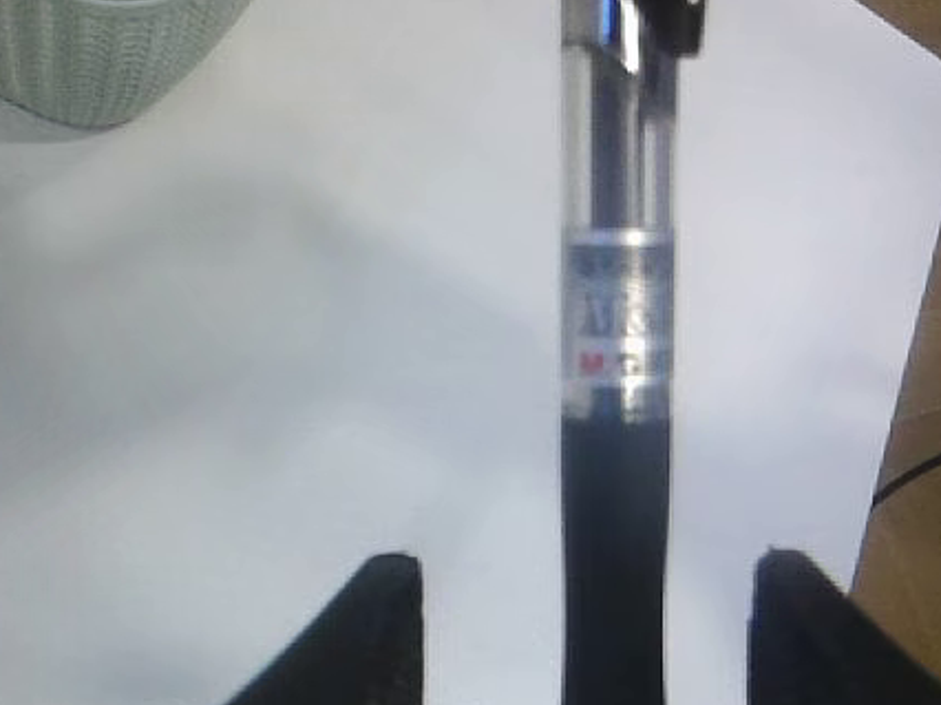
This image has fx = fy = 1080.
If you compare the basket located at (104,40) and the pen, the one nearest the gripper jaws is the pen.
